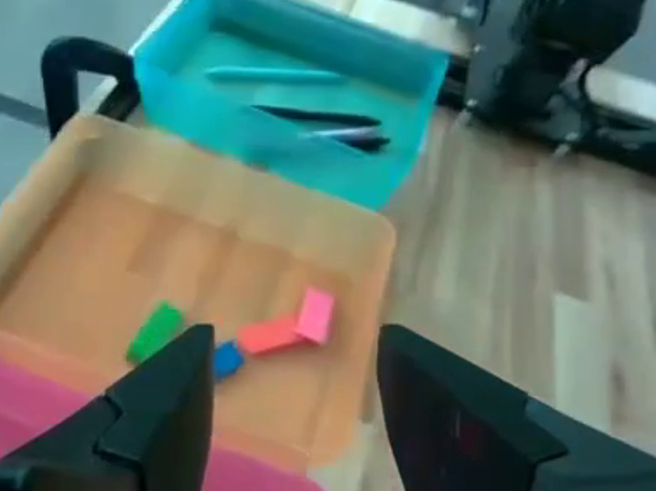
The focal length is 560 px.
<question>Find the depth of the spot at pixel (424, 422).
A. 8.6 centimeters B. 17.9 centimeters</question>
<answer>A. 8.6 centimeters</answer>
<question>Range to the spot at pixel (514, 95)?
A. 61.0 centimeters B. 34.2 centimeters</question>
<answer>A. 61.0 centimeters</answer>
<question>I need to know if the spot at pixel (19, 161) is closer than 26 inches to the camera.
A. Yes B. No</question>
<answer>B. No</answer>
